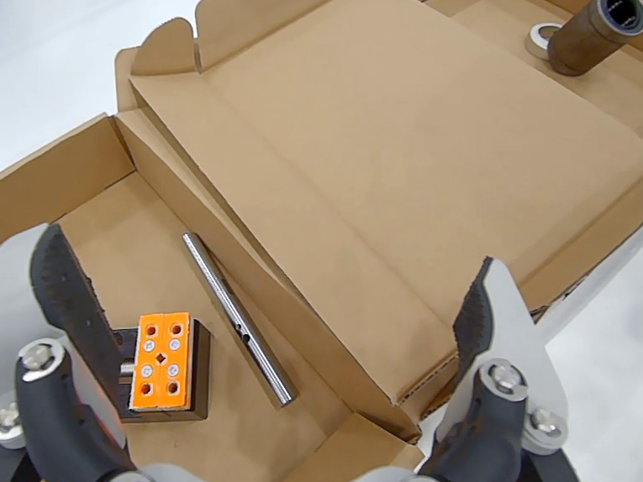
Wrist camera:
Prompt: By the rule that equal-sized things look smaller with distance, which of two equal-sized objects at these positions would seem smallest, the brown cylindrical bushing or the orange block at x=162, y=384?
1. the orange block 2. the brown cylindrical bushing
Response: 2.

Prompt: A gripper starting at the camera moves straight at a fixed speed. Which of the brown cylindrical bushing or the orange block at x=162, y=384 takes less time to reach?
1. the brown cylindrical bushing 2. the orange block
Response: 2.

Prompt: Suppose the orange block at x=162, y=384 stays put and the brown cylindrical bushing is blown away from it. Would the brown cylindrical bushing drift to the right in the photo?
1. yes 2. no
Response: 1.

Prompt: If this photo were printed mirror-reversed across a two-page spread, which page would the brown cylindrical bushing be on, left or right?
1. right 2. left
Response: 2.

